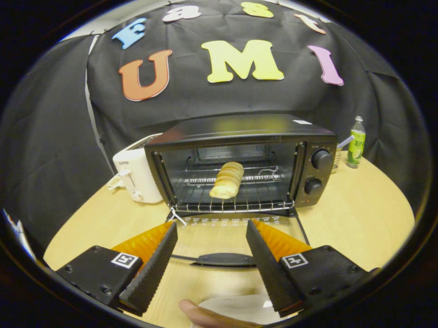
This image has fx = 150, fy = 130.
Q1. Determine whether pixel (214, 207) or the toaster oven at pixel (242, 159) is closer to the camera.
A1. pixel (214, 207)

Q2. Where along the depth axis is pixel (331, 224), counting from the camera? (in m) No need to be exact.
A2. about 0.22 m

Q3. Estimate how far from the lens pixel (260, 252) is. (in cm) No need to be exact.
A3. about 9 cm

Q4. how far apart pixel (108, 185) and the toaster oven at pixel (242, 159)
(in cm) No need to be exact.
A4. about 50 cm

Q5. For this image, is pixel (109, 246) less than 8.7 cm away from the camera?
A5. no

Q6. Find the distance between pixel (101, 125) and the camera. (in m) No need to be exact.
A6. about 0.63 m

